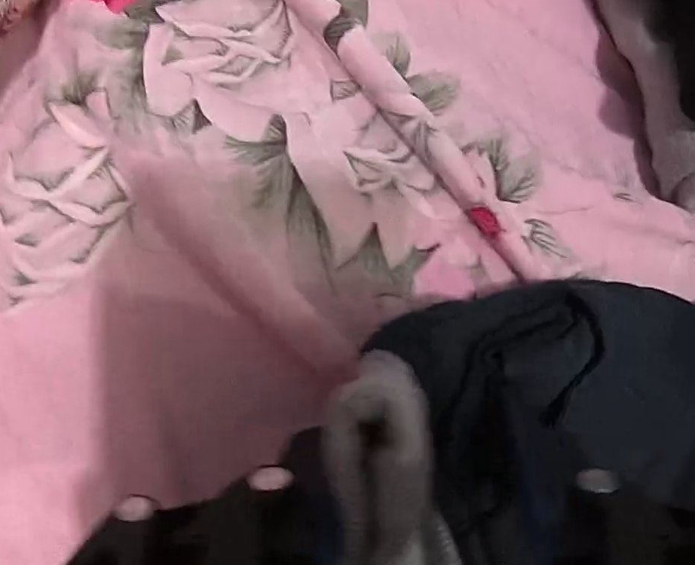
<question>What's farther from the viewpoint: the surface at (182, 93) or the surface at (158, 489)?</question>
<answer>When the surface at (182, 93) and the surface at (158, 489) are compared by camera distance, the farther is the surface at (182, 93).</answer>
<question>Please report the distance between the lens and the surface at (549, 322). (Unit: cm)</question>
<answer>The surface at (549, 322) has a depth from the camera of 15.0 cm.</answer>
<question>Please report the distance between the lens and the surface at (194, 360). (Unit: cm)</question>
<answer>Relative to the camera, the surface at (194, 360) sits at a depth of 12.3 cm.</answer>
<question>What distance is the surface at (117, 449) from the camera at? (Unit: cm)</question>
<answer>The distance between the lens and the surface at (117, 449) is 10.9 cm.</answer>
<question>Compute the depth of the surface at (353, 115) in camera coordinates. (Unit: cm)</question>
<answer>Judging by eye, the surface at (353, 115) is 16.4 cm from the camera.</answer>
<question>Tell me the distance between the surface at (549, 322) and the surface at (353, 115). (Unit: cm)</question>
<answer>The distance separating the surface at (549, 322) and the surface at (353, 115) is roughly 10.3 cm.</answer>
